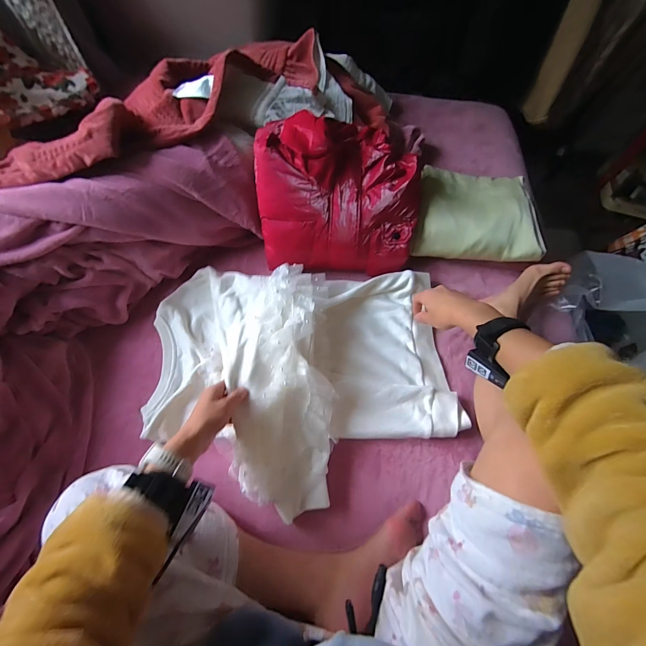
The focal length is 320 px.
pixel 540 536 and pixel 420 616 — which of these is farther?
pixel 420 616

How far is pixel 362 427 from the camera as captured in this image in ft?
1.873

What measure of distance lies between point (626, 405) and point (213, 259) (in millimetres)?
733

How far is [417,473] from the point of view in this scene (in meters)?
0.570

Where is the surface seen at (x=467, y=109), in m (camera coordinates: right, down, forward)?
(0.470, -0.695, 1.036)

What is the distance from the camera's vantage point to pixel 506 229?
2.244ft

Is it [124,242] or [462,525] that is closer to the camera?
[462,525]

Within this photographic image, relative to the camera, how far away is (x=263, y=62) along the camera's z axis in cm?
76.8

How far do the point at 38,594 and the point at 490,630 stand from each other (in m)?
0.428

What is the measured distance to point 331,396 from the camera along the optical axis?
0.558 metres

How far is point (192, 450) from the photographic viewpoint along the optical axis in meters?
0.426

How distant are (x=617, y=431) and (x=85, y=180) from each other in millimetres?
804

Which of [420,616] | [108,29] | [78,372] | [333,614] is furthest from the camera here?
[108,29]

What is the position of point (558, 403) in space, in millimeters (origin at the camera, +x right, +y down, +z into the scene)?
(214, 73, 290)

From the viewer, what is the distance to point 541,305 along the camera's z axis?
0.702 meters

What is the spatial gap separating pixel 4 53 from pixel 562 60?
1.605 meters

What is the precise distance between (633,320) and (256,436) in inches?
42.64

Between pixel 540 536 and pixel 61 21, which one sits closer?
pixel 540 536

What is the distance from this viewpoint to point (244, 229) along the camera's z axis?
2.351 feet

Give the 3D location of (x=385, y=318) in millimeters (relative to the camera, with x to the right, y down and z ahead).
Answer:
(132, -11, 678)

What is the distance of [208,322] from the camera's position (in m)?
0.670

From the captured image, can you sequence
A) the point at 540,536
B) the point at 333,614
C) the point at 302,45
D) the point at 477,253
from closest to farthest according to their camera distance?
1. the point at 540,536
2. the point at 333,614
3. the point at 477,253
4. the point at 302,45

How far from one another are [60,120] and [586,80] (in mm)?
1637
